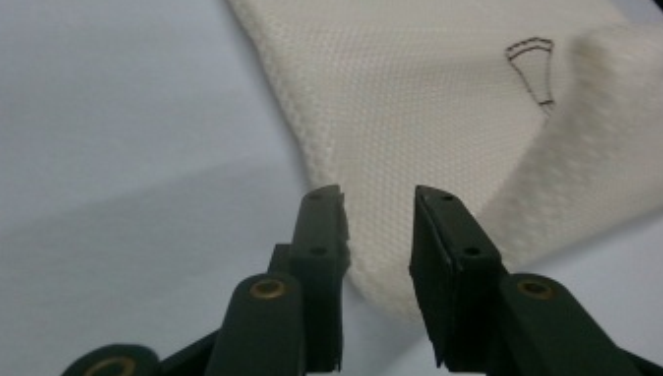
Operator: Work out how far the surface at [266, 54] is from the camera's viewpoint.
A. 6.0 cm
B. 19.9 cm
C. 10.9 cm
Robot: B
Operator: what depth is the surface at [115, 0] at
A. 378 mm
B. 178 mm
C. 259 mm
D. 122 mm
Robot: B
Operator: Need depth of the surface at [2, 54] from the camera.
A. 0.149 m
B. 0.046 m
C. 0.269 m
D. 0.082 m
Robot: A
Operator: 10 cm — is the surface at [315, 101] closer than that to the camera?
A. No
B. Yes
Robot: A
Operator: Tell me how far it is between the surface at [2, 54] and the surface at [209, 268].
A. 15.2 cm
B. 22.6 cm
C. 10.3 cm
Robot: C
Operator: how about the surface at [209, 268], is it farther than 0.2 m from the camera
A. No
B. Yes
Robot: A
